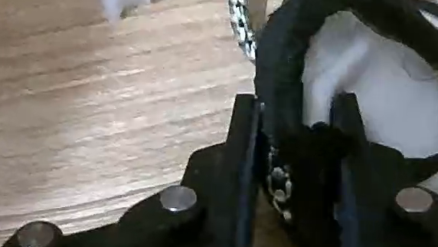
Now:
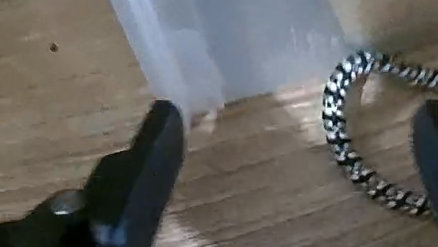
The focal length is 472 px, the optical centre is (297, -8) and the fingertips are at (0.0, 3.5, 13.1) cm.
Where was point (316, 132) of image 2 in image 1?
[225, 26]
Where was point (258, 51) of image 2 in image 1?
out of view
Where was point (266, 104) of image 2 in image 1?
[185, 2]
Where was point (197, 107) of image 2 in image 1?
out of view
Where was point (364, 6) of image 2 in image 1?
out of view
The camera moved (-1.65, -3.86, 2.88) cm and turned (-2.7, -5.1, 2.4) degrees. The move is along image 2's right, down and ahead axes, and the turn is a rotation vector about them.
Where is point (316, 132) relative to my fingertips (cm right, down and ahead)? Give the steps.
Match in image 1: (225, 26)
Lens distortion: small
Without the rotation = (225, 26) rotated by (2.7, 5.1, -2.4) degrees = (269, 6)
Disparity in y = 6 - 132 = -126 px
Pixels from centre = 6 - (-8) = 14 px
Depth = (focal length * move down - pixels from centre * move ahead) / disparity = (472 * (-3.86) - 14 * 2.88) / (-126) = (-1821.92 - 40.32) / (-126) = -1862.24 / (-126) = 14.8 cm
Right of the camera = (x - centre x) * depth / focal length = (316 - 297) * 14.8 / 472 = 0.6 cm
Down from the camera = (y - centre y) * depth / focal length = (132 - (-8)) * 14.8 / 472 = 4.4 cm
From the fingertips = (right, down, depth) - fingertips = (0.6, 4.4, 14.8) - (0.0, 3.5, 13.1) = (0.6, 0.9, 1.7) cm
Would closing now pinch that exact spot? maybe
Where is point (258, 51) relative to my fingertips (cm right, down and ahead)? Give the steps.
Match in image 1: out of view, so can't triangulate
Depth by eye: about 12.5 cm
Right of the camera = (x - centre x) * depth / focal length = (258 - 297) * 12.5 / 472 = -1.0 cm
Down from the camera = (y - centre y) * depth / focal length = (51 - (-8)) * 12.5 / 472 = 1.6 cm
From the fingertips = (right, down, depth) - fingertips = (-1.0, 1.6, 12.5) - (0.0, 3.5, 13.1) = (-1.0, -1.9, -0.6) cm
Would closing now pinch that exact spot? no
